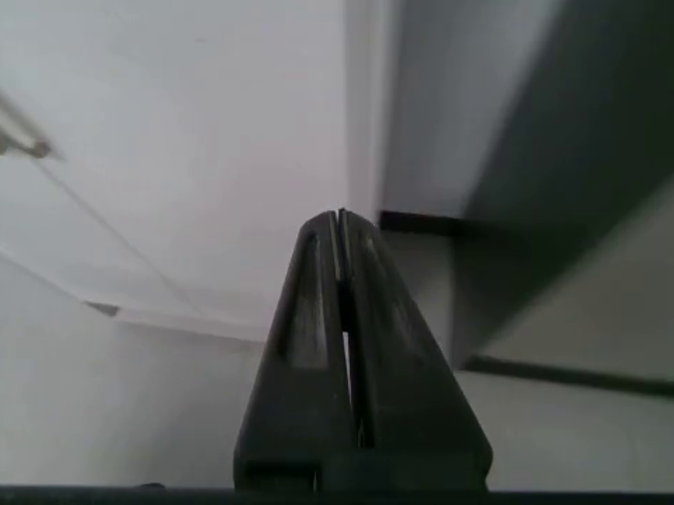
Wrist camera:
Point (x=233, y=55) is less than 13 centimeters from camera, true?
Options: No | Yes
No
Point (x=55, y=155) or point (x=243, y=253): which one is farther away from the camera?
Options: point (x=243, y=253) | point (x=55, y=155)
point (x=243, y=253)
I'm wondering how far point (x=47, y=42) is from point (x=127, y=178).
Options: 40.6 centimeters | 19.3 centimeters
19.3 centimeters
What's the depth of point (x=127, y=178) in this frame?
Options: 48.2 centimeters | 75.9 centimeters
48.2 centimeters
